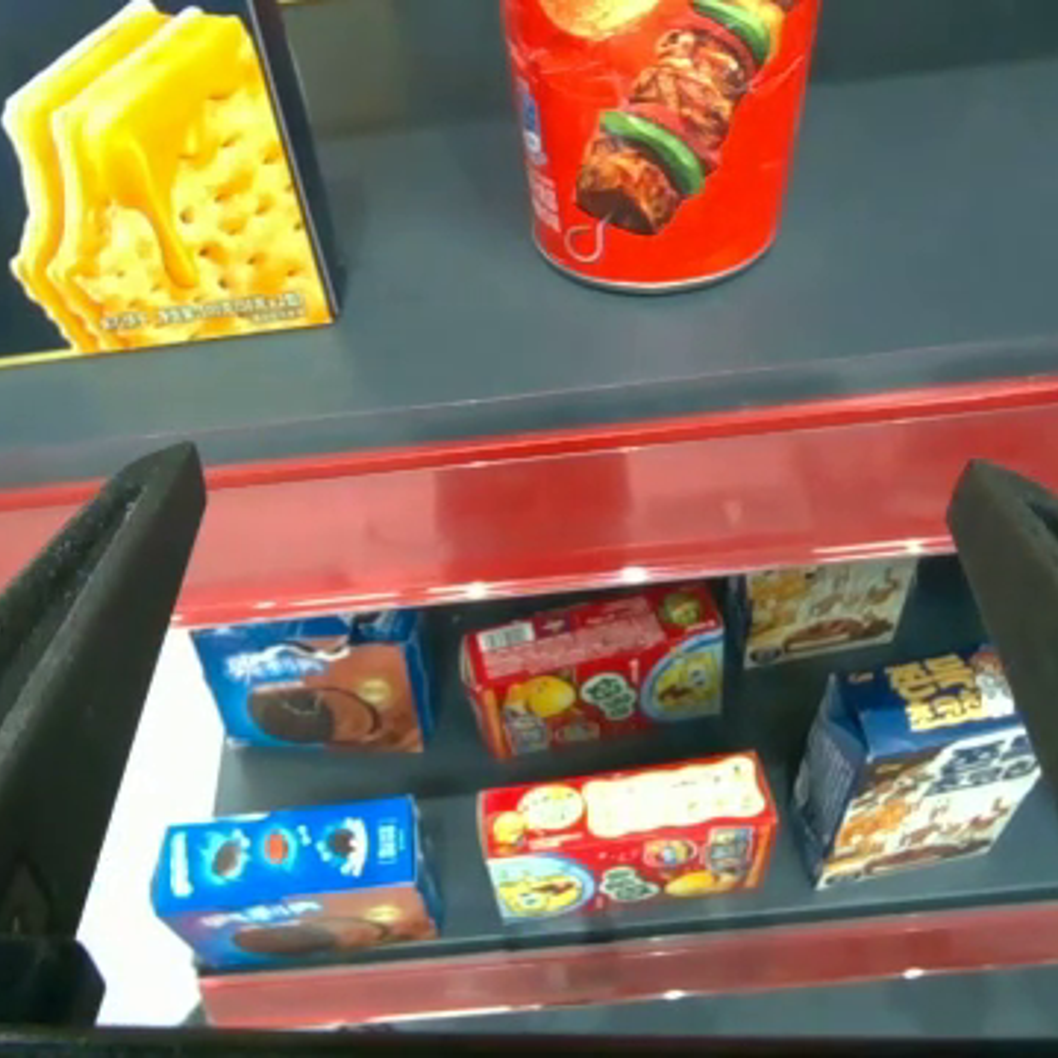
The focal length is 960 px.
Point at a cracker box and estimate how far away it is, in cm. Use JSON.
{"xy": [612, 839], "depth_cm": 47.0}
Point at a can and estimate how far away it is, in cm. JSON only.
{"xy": [659, 83], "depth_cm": 20.4}
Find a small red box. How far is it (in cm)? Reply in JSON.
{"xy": [601, 671], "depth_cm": 53.2}
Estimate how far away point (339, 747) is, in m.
0.590
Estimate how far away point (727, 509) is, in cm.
23.0
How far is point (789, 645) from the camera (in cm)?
58.3
